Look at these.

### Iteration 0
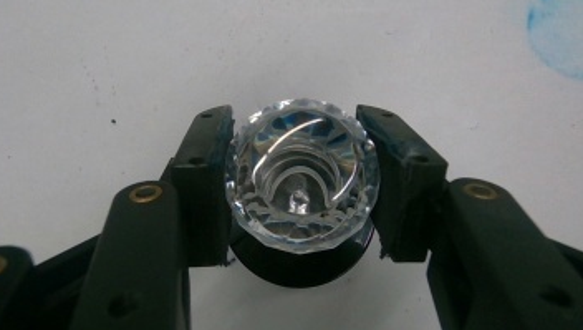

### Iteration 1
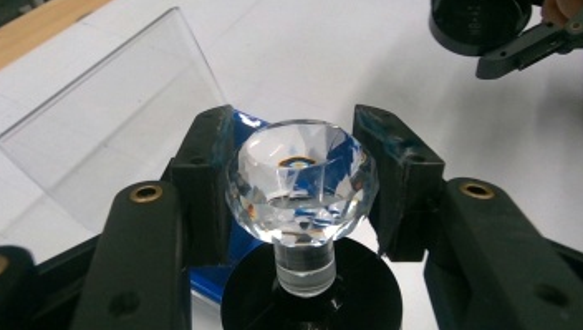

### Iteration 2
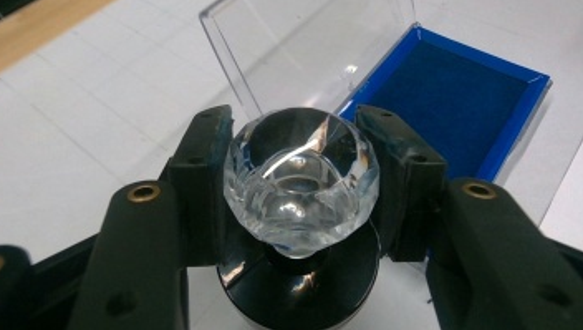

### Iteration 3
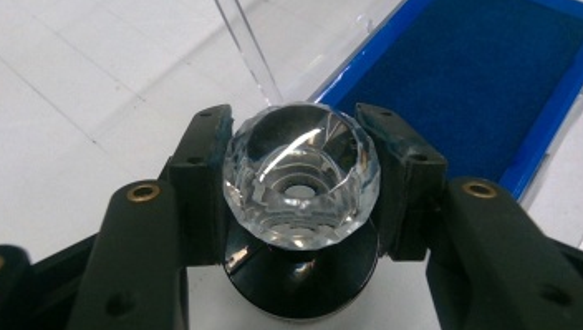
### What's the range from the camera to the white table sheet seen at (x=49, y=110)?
about 0.171 metres

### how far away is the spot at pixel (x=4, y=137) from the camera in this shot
about 0.164 metres

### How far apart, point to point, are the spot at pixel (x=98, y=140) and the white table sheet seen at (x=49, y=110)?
about 0.035 metres

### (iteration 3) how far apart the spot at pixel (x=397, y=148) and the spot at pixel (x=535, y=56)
about 0.116 metres

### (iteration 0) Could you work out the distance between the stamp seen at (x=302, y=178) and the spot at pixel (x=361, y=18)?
about 0.106 metres

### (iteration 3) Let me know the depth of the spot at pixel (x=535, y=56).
about 0.159 metres

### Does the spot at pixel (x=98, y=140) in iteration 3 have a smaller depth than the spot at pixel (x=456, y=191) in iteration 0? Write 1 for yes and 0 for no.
0

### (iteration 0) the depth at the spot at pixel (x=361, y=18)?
about 0.167 metres

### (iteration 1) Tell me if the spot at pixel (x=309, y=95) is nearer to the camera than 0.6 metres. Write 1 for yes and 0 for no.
1

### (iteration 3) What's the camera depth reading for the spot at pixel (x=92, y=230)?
about 0.142 metres

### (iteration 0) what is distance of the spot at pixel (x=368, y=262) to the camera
about 0.140 metres

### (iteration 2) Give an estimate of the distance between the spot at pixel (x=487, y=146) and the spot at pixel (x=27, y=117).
about 0.277 metres

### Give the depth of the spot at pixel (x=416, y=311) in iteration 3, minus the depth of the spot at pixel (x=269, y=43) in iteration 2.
-0.034 metres

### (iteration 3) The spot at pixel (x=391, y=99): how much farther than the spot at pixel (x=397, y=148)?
about 0.062 metres

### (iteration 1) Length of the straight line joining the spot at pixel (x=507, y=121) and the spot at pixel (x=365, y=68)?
about 0.133 metres

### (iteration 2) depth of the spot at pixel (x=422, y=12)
about 0.267 metres

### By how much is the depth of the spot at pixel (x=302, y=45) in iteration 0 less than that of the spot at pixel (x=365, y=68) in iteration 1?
0.188 metres

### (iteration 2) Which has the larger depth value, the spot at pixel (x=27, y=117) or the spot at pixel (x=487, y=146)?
the spot at pixel (x=27, y=117)

